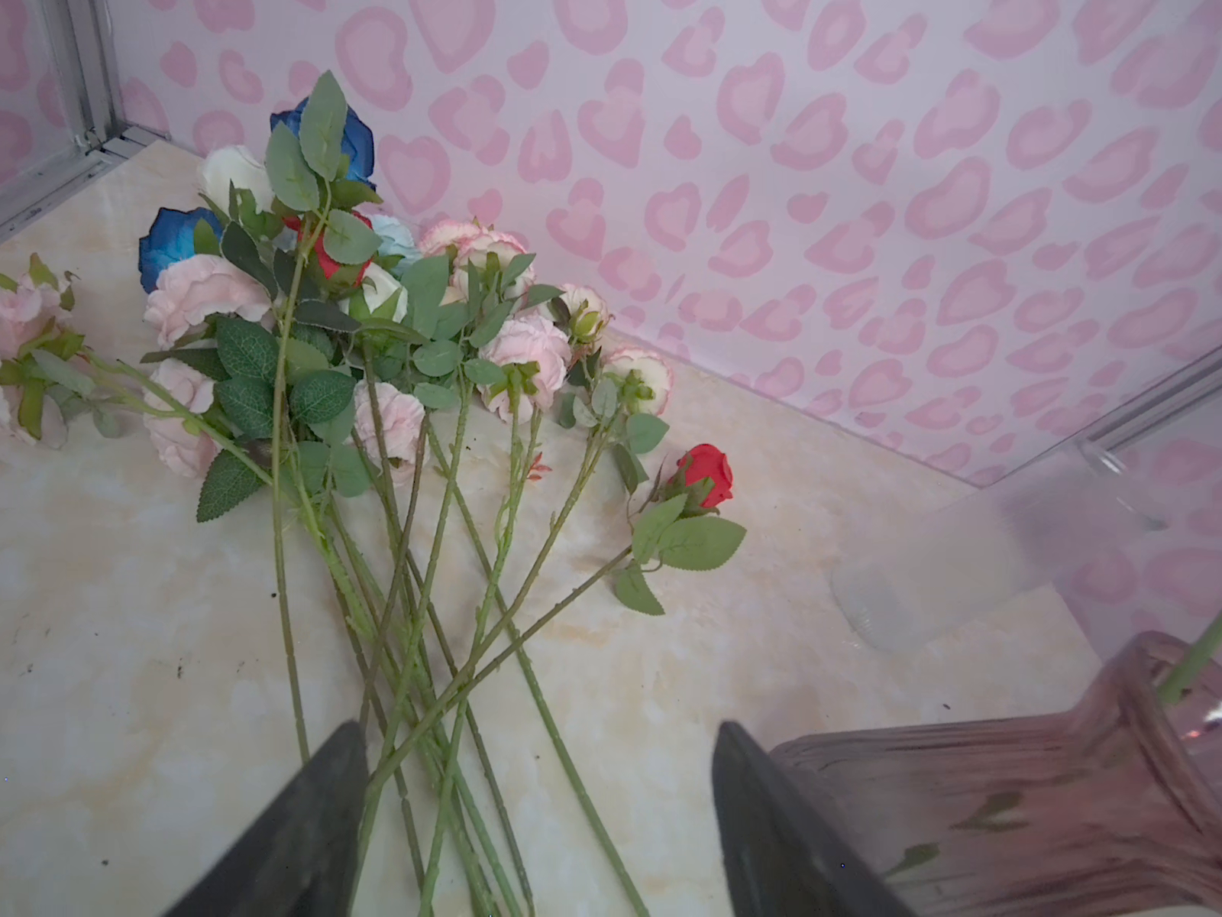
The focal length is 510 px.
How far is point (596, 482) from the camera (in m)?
0.442
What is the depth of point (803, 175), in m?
0.498
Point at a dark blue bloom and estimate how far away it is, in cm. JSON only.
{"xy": [165, 246], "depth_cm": 35.4}
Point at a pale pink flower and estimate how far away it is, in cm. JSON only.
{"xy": [200, 284], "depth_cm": 28.7}
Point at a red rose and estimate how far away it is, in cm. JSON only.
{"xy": [704, 463], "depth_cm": 43.9}
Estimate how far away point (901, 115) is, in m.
0.460
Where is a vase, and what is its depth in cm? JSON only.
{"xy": [1116, 807], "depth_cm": 18.1}
